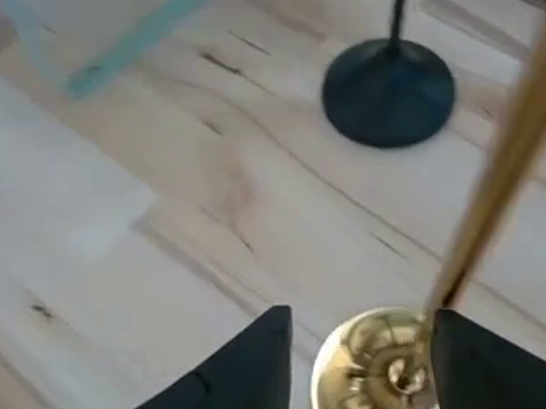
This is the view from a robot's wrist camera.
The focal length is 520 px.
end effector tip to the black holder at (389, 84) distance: 17.9 centimetres
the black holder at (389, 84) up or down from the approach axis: up
